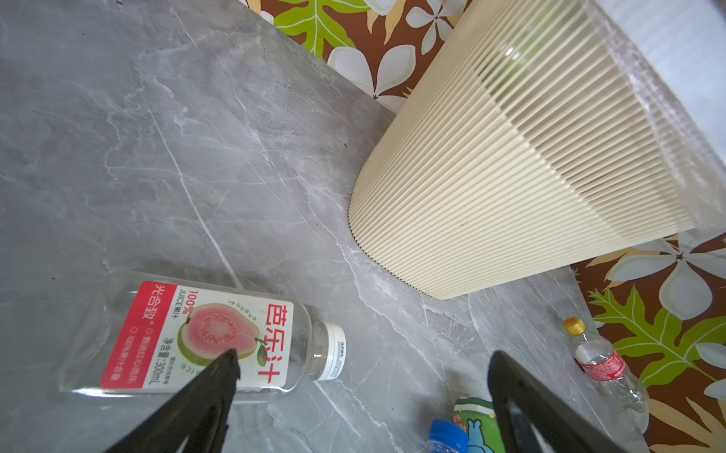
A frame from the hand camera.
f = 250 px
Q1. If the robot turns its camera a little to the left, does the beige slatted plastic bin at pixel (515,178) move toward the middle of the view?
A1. no

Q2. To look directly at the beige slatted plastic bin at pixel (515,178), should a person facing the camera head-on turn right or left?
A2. left

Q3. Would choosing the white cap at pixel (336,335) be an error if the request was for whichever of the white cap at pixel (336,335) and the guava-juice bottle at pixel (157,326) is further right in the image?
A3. no

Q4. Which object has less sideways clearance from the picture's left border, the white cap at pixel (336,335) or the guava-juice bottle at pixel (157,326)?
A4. the guava-juice bottle

